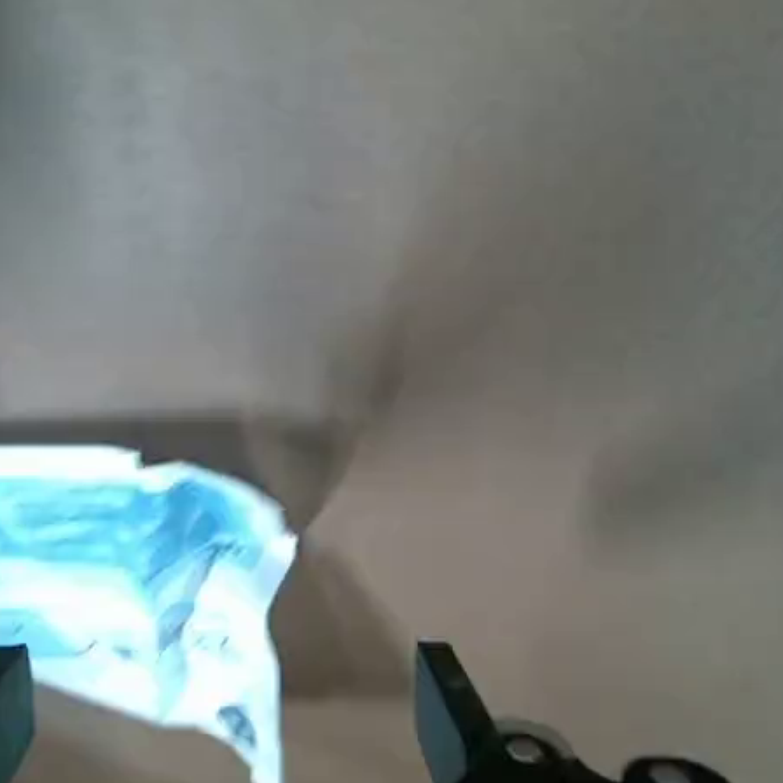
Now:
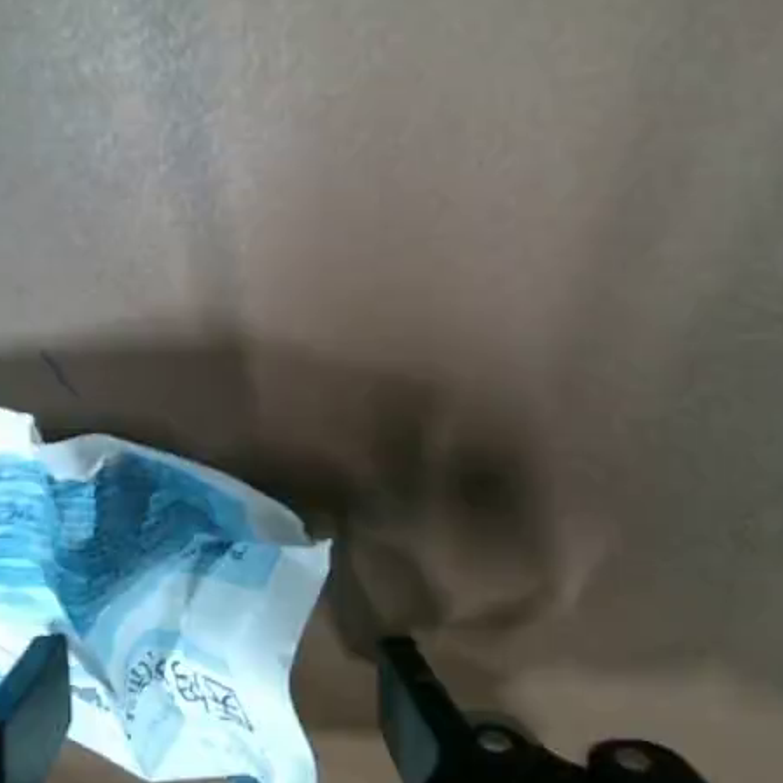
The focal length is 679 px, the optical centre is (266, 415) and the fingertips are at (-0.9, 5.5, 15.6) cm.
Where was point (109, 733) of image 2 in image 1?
[138, 686]
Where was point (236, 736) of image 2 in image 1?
[229, 670]
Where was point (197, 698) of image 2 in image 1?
[203, 648]
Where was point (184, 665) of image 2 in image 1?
[195, 625]
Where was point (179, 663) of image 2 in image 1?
[192, 625]
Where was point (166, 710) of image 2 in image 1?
[181, 663]
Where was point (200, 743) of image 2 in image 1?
[203, 683]
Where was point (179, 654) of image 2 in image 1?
[193, 618]
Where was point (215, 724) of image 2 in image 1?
[215, 663]
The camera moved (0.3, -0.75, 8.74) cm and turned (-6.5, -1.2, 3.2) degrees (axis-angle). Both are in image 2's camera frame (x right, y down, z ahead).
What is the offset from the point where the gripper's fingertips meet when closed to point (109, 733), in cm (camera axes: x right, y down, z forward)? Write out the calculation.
Same point in image 1: (138, 686)
Lens distortion: small
With the camera's turn undone = (138, 686) rotated by (6.5, 1.2, -3.2) degrees = (170, 605)
Disparity in y = 605 - 733 = -128 px
Pixels from centre = 605 - 415 = 190 px
Depth = (focal length * move down - pixels from centre * move ahead) / disparity = (679 * (-0.75) - 190 * 8.74) / (-128) = (-509.25 - 1660.6) / (-128) = -2169.85 / (-128) = 17.0 cm
Right of the camera = (x - centre x) * depth / focal length = (109 - 266) * 17.0 / 679 = -3.9 cm
Down from the camera = (y - centre y) * depth / focal length = (733 - 415) * 17.0 / 679 = 8.0 cm
Offset = (right, down, depth) - fingertips = (-3.9, 8.0, 17.0) - (-0.9, 5.5, 15.6) = (-3.0, 2.5, 1.4) cm
Between the fingers? no
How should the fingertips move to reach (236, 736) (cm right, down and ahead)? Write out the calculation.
Same point in image 1: (229, 670)
Lens distortion: small
With the camera's turn undone = (229, 670) rotated by (6.5, 1.2, -3.2) degrees = (256, 586)
Disparity in y = 586 - 736 = -150 px
Pixels from centre = 586 - 415 = 171 px
Depth = (focal length * move down - pixels from centre * move ahead) / disparity = (679 * (-0.75) - 171 * 8.74) / (-150) = (-509.25 - 1494.54) / (-150) = -2003.79 / (-150) = 13.4 cm
Right of the camera = (x - centre x) * depth / focal length = (236 - 266) * 13.4 / 679 = -0.6 cm
Down from the camera = (y - centre y) * depth / focal length = (736 - 415) * 13.4 / 679 = 6.3 cm
Offset = (right, down, depth) - fingertips = (-0.6, 6.3, 13.4) - (-0.9, 5.5, 15.6) = (0.3, 0.8, -2.2) cm
Between the fingers? yes
